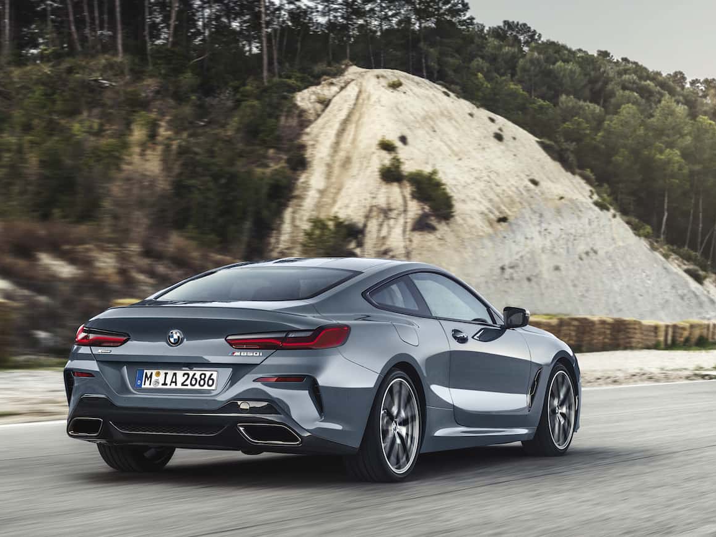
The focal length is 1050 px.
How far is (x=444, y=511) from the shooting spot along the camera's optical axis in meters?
5.60

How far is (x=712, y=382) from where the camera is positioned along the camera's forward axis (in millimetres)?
18934

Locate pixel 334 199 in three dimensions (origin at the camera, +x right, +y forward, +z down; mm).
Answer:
(-1242, 54754, -3582)

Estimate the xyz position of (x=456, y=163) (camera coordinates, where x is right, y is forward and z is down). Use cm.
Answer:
(557, 5961, -594)

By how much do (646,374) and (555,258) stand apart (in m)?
35.6

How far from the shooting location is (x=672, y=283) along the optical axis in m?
62.3

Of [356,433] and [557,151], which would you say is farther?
[557,151]

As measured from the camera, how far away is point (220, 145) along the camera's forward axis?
5530 centimetres

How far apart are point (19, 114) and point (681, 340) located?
3260cm

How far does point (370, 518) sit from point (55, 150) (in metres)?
30.2

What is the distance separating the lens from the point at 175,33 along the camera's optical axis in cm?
7504

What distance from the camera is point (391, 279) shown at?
696 cm

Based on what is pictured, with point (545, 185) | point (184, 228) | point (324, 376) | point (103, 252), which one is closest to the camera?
point (324, 376)

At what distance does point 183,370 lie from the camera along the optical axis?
5956 mm

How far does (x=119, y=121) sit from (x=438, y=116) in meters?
19.2

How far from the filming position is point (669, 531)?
17.0 ft

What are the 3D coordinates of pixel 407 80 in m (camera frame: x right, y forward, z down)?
(3.05, 65.18, -11.64)

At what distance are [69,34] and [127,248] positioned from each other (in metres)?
53.5

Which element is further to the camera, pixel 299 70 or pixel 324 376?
pixel 299 70

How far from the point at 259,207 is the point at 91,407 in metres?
46.5

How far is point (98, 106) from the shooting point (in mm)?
56979

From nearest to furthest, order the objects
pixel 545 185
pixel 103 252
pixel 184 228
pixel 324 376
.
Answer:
pixel 324 376 < pixel 103 252 < pixel 184 228 < pixel 545 185

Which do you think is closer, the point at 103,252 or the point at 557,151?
the point at 103,252
